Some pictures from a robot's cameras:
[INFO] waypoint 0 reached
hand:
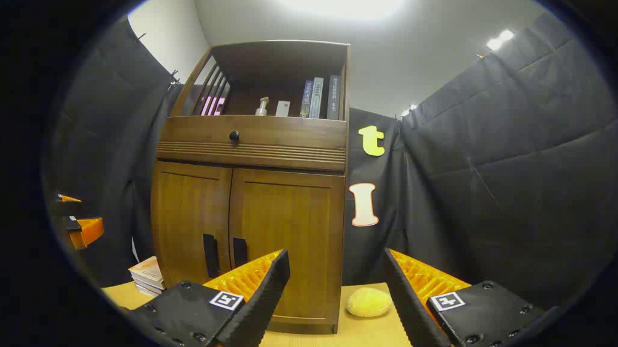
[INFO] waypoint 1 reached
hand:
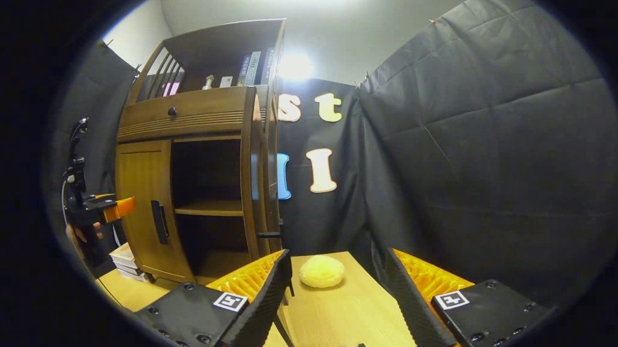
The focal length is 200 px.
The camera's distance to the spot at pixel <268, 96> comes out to 0.194 meters.
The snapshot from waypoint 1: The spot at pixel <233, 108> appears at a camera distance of 0.179 meters.
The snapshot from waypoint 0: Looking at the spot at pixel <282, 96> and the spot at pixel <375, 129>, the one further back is the spot at pixel <375, 129>.
